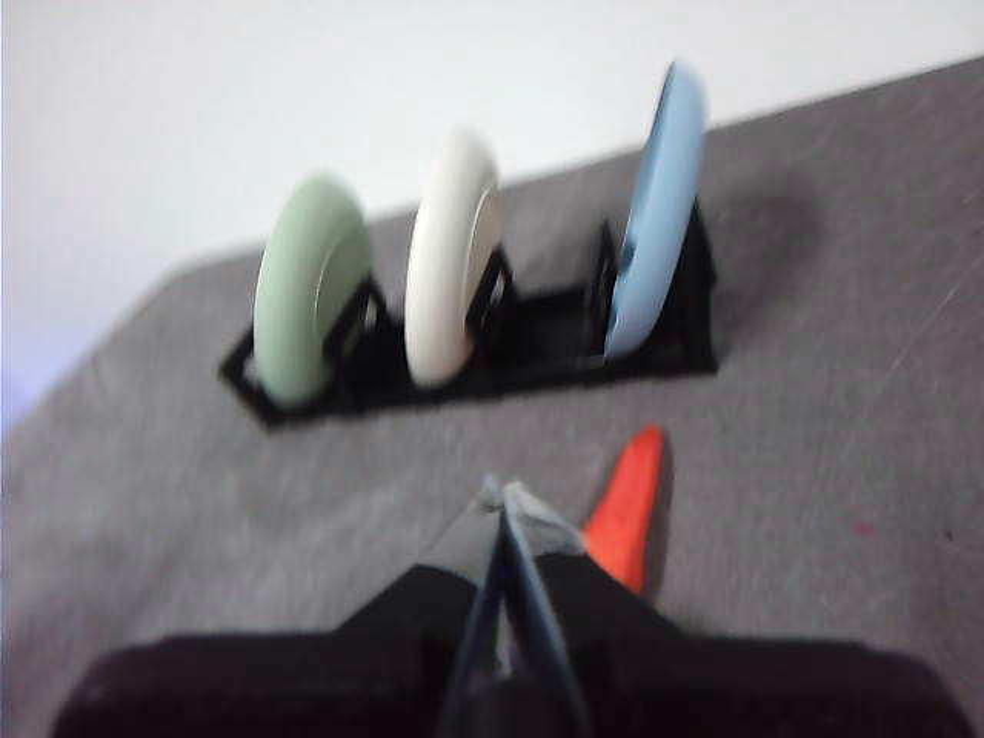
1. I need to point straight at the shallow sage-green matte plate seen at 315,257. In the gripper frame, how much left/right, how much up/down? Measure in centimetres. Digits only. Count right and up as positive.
(-13.3, -3.4)
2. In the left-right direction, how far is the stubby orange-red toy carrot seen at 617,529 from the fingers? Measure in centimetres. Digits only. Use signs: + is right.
6.1
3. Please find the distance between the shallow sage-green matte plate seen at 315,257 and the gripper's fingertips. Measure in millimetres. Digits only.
400
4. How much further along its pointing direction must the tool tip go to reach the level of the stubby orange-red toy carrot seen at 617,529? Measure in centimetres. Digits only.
20.0
